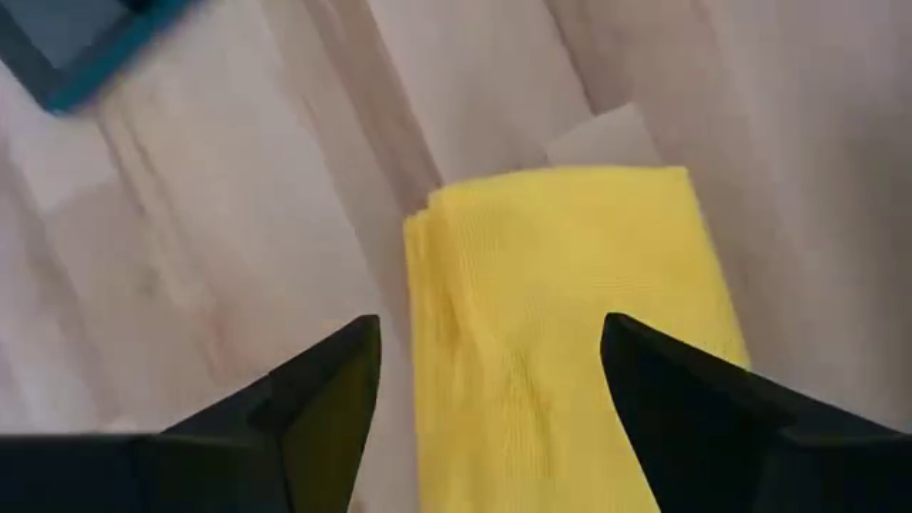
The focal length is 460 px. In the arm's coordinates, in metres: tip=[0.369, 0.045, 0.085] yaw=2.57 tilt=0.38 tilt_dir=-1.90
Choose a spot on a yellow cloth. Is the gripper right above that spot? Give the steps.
Yellow cloth: pixel (546, 250)
Where the gripper would land: (498, 305)
Error right in the picture ≈ 0.019 m
Error up in the picture ≈ 0.023 m
Picture right, in the arm's axes = (cos(yaw), sin(yaw)) = (cos(2.57), sin(2.57)) = (-0.841, 0.541)
Picture up, in the arm's axes = (-sin(yaw), cos(yaw)) = (-0.541, -0.841)
Move = error right × picture right + error up × picture up = 0.019 × (-0.841, 0.541) + 0.023 × (-0.541, -0.841) = (-0.028, -0.009) m
Goal = tip + move = (0.369, 0.045) + (-0.028, -0.009) = (0.341, 0.036) m
Length of the move = √((-0.028)² + (-0.009)²) = 0.029 m
Lined up (within 0.02 m)? 0.029 ≥ 0.02, so no
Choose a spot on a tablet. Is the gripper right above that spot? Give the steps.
Tablet: pixel (71, 40)
Where the gripper would land: (498, 305)
Error right in the picture ≈ -0.186 m
Error up in the picture ≈ 0.114 m
Picture right, in the arm's axes = (cos(yaw), sin(yaw)) = (cos(2.57), sin(2.57)) = (-0.841, 0.541)
Picture up, in the arm's axes = (-sin(yaw), cos(yaw)) = (-0.541, -0.841)
Move = error right × picture right + error up × picture up = -0.186 × (-0.841, 0.541) + 0.114 × (-0.541, -0.841) = (0.095, -0.197) m
Goal = tip + move = (0.369, 0.045) + (0.095, -0.197) = (0.464, -0.152) m
Length of the move = √(0.095² + (-0.197)²) = 0.219 m
Lined up (within 0.02 m)? 0.219 ≥ 0.02, so no
